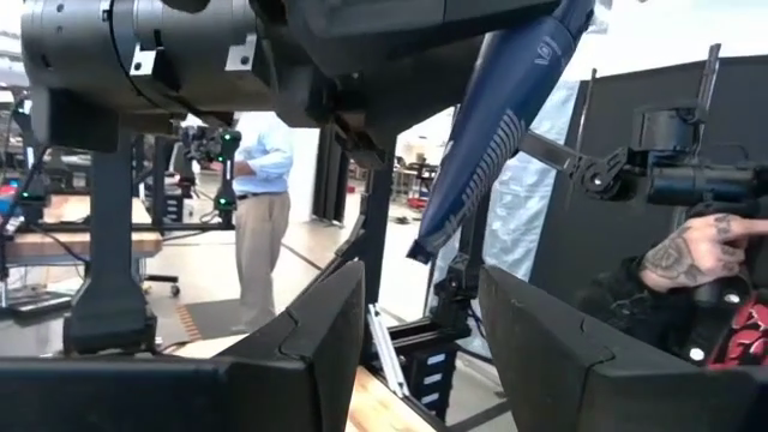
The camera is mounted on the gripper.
With respect to the gripper tips, the lateral displacement of the blue tube at 526,53 is 32 millimeters to the right.
Projected onto the approach axis, the distance from the fingertips to the blue tube at 526,53 comes to 32 millimeters.
